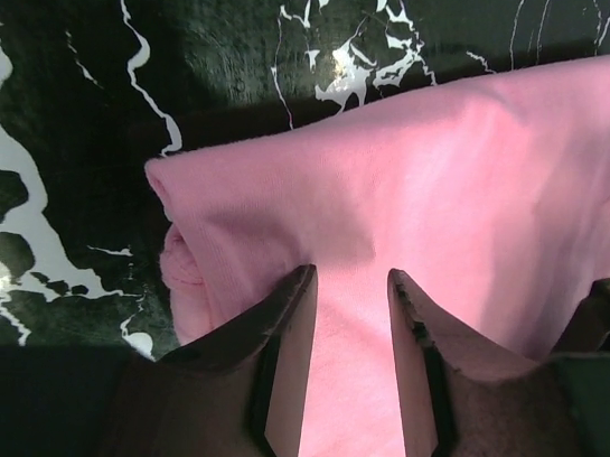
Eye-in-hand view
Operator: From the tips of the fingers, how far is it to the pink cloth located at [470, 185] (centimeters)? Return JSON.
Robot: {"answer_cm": 6.5}
